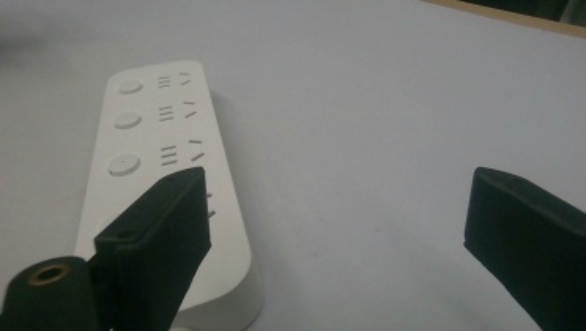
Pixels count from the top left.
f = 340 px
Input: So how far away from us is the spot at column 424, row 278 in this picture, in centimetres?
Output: about 16.0cm
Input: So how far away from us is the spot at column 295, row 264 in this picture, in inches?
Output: about 6.6in
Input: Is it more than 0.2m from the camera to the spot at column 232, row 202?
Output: no
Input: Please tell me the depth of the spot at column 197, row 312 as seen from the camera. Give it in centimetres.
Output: about 12.3cm
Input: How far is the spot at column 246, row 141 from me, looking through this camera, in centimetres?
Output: about 24.0cm
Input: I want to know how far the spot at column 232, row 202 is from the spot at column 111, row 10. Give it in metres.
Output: about 0.437m
